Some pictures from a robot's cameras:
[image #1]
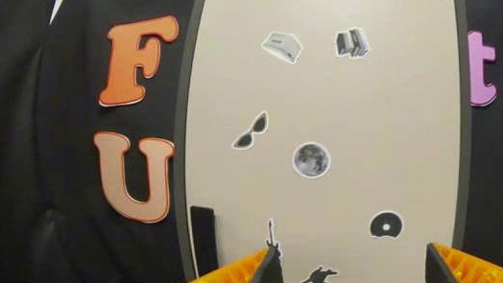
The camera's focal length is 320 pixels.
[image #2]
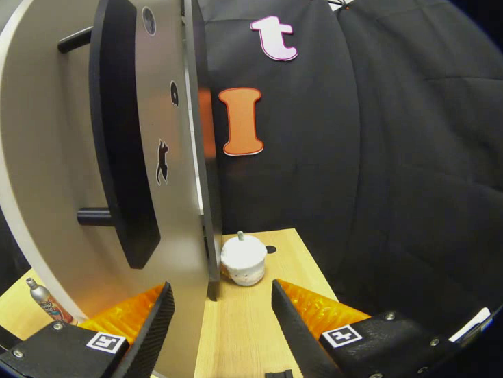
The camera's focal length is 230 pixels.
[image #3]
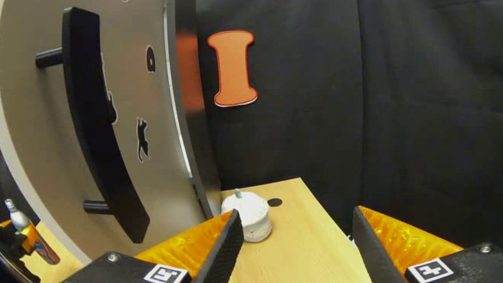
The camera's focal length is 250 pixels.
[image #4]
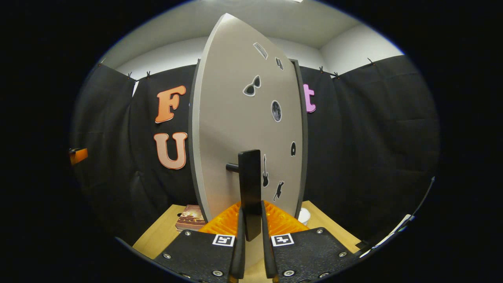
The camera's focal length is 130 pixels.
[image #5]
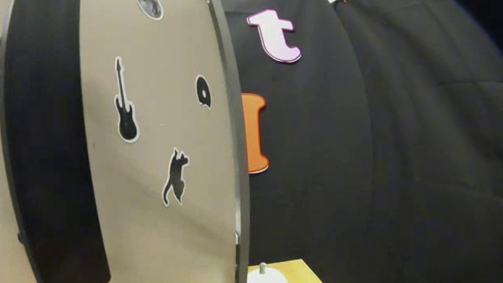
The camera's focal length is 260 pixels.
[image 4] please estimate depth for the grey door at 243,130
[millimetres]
153
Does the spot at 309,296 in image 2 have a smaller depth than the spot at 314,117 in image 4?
yes
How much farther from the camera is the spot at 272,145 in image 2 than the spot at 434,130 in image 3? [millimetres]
222
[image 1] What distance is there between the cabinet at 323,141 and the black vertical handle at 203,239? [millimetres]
208
